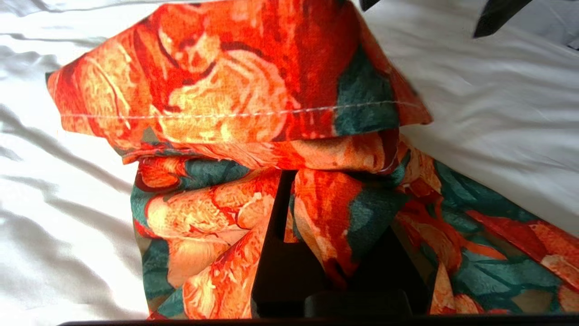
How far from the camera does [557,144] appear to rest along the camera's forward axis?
0.267m

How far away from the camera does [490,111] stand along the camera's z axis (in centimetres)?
28.1

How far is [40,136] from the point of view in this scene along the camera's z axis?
0.258 metres

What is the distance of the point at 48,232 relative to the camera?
22.3cm

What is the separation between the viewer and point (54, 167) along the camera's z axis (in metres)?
0.248

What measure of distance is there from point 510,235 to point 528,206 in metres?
0.045

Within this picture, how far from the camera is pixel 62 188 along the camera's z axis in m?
0.240

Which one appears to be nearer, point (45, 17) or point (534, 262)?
point (534, 262)

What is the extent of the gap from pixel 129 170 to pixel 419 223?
0.242 meters

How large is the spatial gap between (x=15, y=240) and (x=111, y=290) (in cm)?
9.2

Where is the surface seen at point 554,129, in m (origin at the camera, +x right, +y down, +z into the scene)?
(0.254, -0.036, 0.275)

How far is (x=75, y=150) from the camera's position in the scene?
253mm

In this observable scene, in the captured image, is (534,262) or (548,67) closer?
(534,262)

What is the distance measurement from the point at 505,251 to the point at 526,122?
14.3cm

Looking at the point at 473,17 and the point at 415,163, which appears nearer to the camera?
the point at 415,163

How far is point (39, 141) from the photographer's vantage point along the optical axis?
257 mm

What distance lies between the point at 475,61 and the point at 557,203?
0.165 metres

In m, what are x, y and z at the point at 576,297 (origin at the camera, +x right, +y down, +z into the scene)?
(0.197, 0.089, 0.198)

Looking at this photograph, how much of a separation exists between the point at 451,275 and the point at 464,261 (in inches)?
0.57

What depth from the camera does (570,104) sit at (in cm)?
29.1

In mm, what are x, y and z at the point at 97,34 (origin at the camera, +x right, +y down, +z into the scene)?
(-206, -143, 311)
